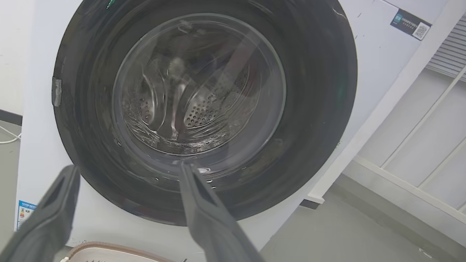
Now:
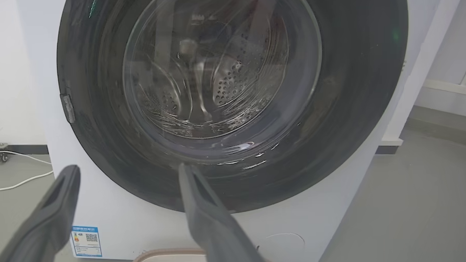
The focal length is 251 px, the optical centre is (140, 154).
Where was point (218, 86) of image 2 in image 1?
[192, 110]
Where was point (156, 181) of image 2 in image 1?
[116, 179]
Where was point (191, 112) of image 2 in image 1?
[161, 125]
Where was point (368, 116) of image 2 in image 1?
[302, 173]
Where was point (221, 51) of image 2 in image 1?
[202, 81]
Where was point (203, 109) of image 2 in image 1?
[172, 126]
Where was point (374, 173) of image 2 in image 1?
[297, 221]
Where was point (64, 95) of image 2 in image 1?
[56, 78]
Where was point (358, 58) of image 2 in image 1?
[307, 126]
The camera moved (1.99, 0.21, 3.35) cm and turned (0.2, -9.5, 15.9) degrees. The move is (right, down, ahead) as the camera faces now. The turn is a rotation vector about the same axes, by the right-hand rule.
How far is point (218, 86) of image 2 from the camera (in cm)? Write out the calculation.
Match in image 1: (192, 110)
Lens distortion: small
Corrected for the turn = (192, 110) rotated by (-0.2, 9.5, -15.9) degrees = (222, 90)
Parallax in x = 222 - 218 = 4 px, too small to triangulate
Depth by eye ~ 44.1 cm
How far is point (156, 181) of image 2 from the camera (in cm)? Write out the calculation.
Match in image 1: (116, 179)
Lens distortion: small
Corrected for the turn = (116, 179) rotated by (-0.2, 9.5, -15.9) degrees = (165, 180)
Parallax in x = 165 - 156 = 9 px, too small to triangulate
Depth by eye ~ 45.8 cm
